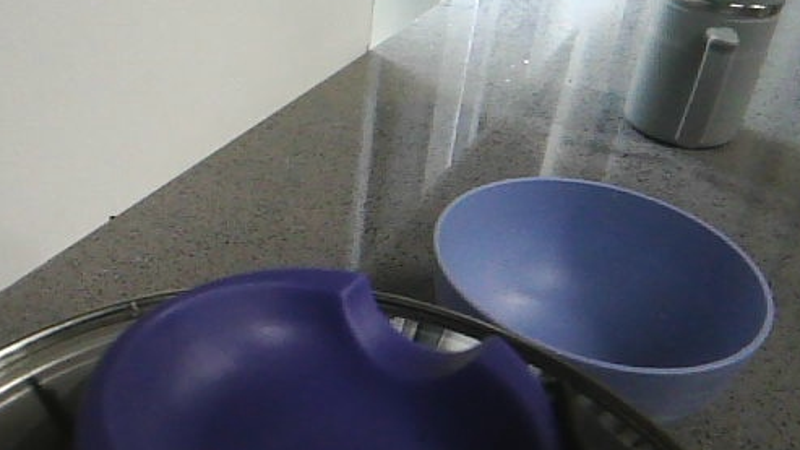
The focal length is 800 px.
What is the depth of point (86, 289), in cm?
42.7
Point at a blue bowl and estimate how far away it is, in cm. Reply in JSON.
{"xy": [604, 275], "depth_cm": 43.2}
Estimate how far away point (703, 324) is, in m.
0.382
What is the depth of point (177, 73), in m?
0.488
